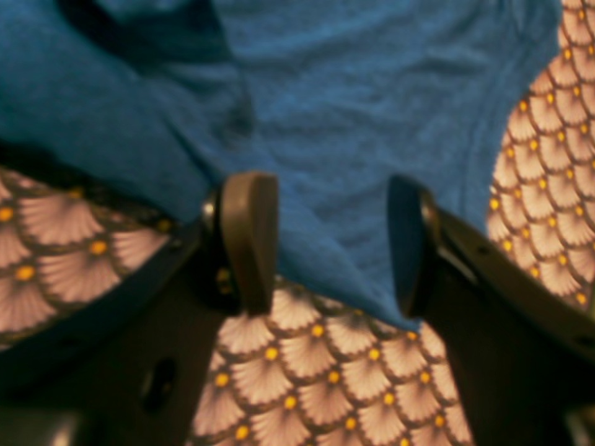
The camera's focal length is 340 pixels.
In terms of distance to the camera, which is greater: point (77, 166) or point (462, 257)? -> Point (77, 166)
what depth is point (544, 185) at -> 22.1cm
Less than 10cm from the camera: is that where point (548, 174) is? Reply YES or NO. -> NO
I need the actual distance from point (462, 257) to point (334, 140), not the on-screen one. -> 12.4cm
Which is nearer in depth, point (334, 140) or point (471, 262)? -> Point (471, 262)
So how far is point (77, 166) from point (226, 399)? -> 12.7cm
